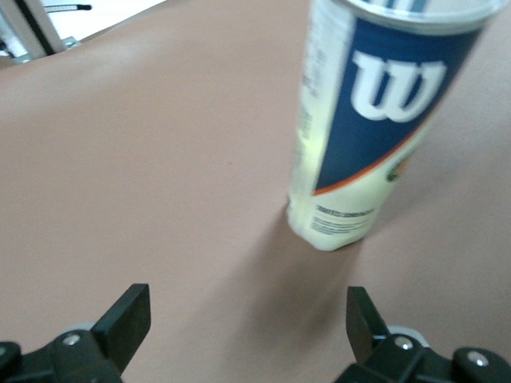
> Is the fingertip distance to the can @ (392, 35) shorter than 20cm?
yes
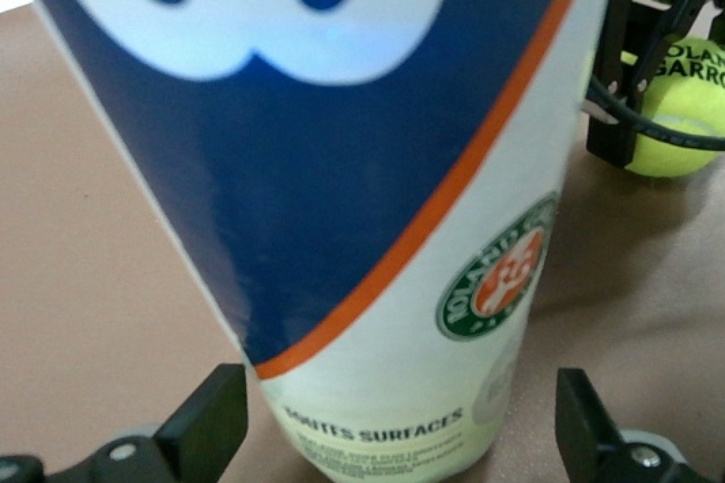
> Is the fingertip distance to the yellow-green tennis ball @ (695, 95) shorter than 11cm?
no
